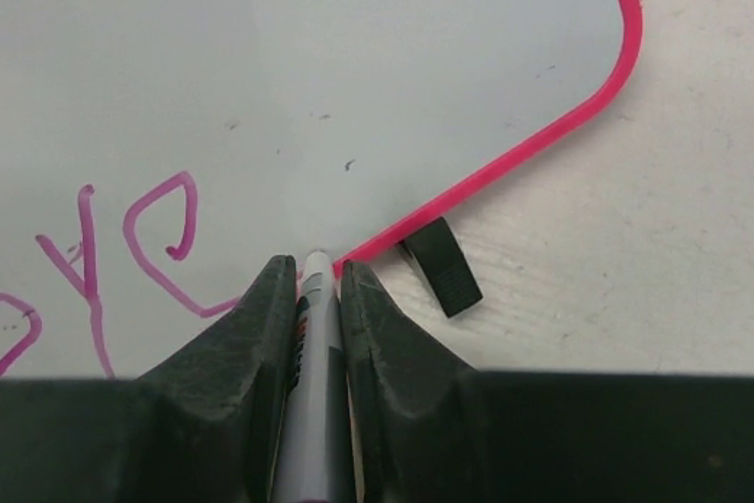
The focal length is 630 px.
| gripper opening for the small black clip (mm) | 14 |
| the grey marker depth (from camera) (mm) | 92 |
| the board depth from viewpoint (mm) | 171 |
